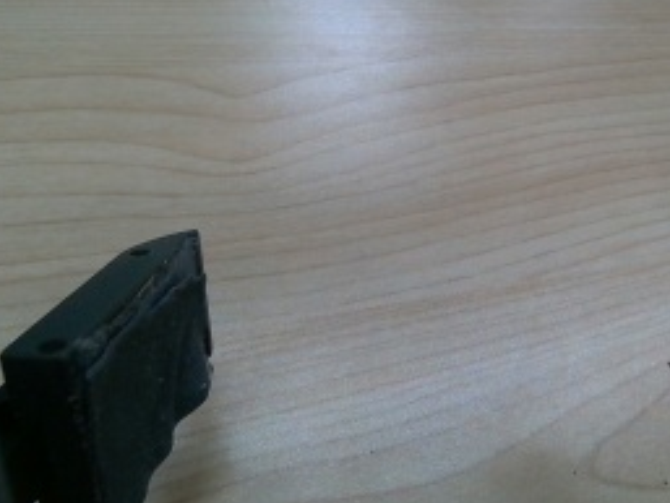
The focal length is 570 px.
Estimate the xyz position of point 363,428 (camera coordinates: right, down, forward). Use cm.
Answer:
(0.6, 3.5, 11.0)

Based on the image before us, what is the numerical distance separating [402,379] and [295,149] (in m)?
0.068

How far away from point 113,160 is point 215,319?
0.052 m

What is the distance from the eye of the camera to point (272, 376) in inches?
4.52

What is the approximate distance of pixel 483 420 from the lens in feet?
0.369

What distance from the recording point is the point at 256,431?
0.109m

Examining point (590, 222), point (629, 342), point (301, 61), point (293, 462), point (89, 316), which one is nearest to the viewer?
point (89, 316)

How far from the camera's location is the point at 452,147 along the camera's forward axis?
0.158 metres

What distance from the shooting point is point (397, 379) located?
117mm

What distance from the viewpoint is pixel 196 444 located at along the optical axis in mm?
106

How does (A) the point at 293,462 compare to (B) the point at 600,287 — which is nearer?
(A) the point at 293,462

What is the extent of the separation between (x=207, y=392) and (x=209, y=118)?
77mm

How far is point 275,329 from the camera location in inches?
4.76

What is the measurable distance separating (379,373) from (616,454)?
51 mm

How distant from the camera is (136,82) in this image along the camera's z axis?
161mm

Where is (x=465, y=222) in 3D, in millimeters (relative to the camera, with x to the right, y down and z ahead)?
(34, -7, 142)

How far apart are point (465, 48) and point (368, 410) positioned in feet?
0.425

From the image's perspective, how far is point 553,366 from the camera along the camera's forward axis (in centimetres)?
12.1

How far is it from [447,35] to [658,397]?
0.132 metres

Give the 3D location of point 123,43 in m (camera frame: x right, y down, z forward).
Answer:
(-0.060, -0.060, 0.170)

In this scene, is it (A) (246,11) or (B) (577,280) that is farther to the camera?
(A) (246,11)

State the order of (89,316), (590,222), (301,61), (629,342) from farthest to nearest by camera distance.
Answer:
(301,61) > (590,222) > (629,342) > (89,316)
